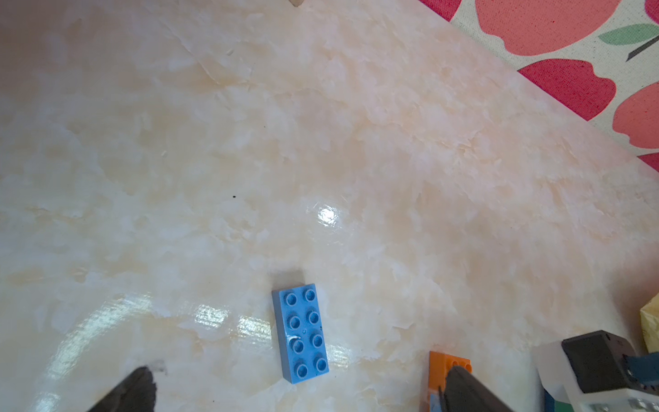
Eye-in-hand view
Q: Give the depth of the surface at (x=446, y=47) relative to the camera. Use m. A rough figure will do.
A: 0.44
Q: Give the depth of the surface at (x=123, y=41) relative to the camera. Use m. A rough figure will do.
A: 0.24
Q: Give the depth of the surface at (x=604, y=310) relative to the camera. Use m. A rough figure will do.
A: 0.46
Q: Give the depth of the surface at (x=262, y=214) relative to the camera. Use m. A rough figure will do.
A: 0.26
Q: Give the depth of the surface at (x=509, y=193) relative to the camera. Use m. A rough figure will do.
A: 0.42
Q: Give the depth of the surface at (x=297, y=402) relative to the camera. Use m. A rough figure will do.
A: 0.24
